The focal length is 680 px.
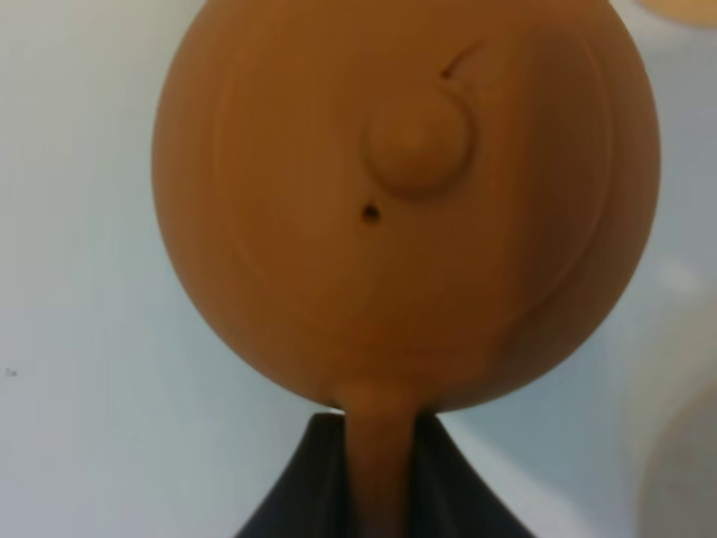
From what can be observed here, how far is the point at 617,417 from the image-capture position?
0.657 ft

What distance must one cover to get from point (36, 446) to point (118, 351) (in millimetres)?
46

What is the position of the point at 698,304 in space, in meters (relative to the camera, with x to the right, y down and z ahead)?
(0.086, 0.010, 0.174)

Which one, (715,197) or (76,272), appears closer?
(715,197)

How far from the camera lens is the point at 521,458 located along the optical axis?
0.760ft

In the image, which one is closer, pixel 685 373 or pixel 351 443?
pixel 351 443

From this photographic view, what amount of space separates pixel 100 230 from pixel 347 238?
0.651 feet

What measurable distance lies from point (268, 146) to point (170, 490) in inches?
8.66

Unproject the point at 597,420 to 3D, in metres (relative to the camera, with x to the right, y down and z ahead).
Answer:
(0.072, 0.047, 0.205)

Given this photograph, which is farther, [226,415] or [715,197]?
[226,415]

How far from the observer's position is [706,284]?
171 mm

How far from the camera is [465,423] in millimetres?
253

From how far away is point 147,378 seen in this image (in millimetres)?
272

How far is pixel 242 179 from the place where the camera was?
0.095m

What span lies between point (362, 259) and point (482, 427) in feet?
0.555

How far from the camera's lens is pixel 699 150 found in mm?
167

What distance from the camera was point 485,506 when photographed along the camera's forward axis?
75 mm

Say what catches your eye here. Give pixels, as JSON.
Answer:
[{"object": "brown teapot", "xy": [404, 202]}]
